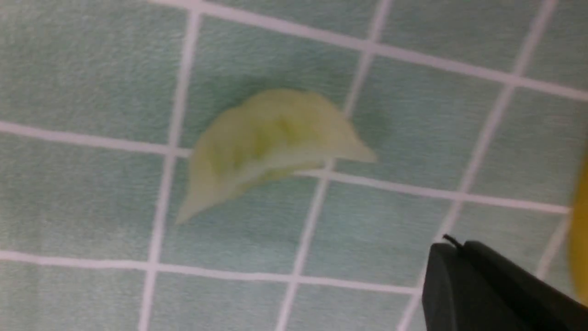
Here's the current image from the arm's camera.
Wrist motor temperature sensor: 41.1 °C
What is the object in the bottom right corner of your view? It is a dark, black part that looks like the tip of your gripper.
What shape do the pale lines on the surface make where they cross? They form a grid of four-sided, roughly rectangular cells.
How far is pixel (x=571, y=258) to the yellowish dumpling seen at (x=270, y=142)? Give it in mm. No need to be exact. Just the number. 132
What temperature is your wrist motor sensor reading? 41.1 °C
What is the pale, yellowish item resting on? It is resting on a grey-green surface with a grid of pale lines.
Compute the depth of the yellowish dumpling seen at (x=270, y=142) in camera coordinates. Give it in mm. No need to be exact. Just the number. 129
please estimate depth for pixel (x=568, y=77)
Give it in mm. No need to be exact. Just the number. 138
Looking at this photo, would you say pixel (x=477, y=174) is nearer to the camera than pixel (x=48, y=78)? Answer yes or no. no
